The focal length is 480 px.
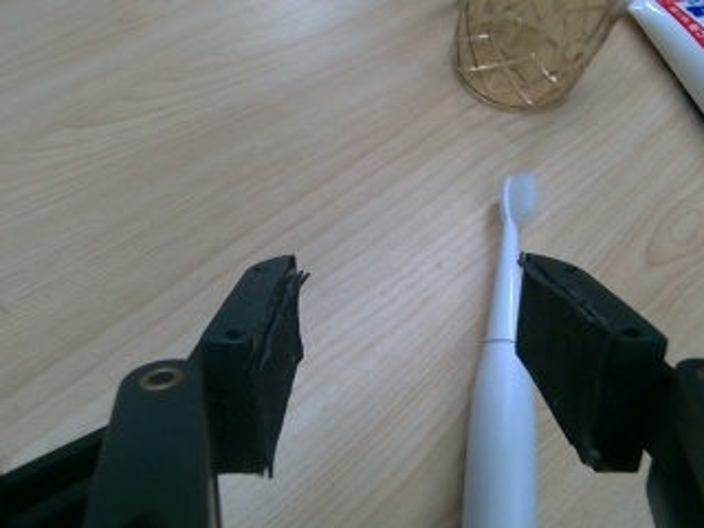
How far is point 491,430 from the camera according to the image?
17.2cm

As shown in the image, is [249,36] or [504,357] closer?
[504,357]

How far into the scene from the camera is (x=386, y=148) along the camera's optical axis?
0.243 m

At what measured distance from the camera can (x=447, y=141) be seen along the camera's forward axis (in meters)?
0.246

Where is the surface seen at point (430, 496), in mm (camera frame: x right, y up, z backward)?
(30, -88, -180)

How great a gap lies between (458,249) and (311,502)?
0.124m

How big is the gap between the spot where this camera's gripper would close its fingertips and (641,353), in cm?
5.4

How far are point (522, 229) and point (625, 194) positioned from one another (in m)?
0.061

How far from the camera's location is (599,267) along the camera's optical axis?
0.222 metres

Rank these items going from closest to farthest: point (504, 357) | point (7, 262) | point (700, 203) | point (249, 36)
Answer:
point (504, 357) → point (7, 262) → point (700, 203) → point (249, 36)

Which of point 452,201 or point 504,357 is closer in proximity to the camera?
point 504,357

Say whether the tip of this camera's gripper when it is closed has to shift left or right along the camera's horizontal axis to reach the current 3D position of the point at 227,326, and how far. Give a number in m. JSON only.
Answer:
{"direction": "left", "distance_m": 0.031}

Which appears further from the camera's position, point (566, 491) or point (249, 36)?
point (249, 36)

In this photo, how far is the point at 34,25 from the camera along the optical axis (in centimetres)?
26.4

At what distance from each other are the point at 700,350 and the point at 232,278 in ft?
0.689

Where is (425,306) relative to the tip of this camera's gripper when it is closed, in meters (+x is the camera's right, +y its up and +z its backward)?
(0.021, -0.011, -0.097)

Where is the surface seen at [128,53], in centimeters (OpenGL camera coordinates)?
(-12.1, 11.4, -25.9)

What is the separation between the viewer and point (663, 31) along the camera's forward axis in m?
0.263

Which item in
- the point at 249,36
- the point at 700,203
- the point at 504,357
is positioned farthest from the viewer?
the point at 249,36

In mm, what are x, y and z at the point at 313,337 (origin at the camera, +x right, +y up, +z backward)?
(-16, -31, -202)

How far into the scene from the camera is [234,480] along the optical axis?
179 millimetres

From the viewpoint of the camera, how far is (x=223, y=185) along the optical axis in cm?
23.0

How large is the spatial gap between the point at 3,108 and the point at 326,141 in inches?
6.42

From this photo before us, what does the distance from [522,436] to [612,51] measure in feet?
0.772

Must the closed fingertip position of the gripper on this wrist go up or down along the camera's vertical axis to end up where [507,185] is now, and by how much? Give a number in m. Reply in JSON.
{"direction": "up", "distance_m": 0.043}

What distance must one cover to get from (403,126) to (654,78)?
0.504 feet

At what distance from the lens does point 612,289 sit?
0.217m
